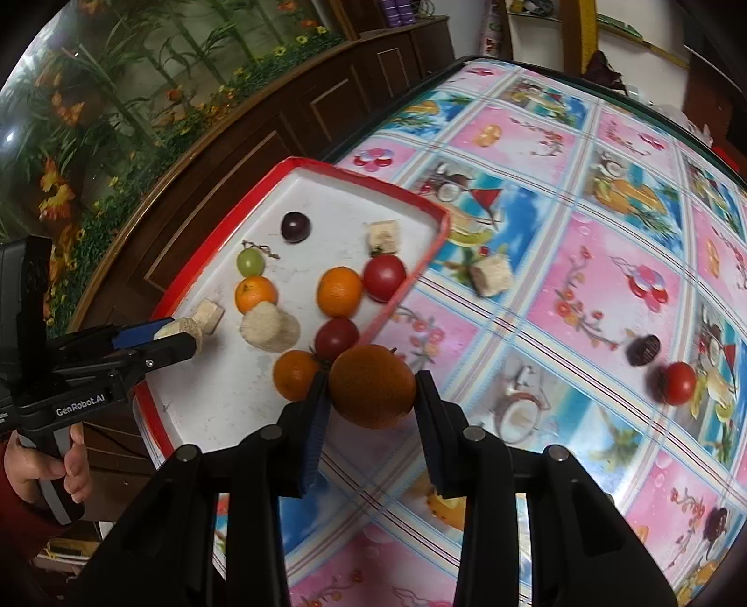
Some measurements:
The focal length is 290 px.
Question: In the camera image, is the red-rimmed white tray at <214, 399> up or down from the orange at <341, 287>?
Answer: down

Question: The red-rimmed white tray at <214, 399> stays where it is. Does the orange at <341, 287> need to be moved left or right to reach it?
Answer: left

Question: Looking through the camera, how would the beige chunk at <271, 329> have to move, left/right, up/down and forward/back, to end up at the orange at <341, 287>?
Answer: right by 5.0 centimeters / up by 2.8 centimeters / back by 0.7 centimeters

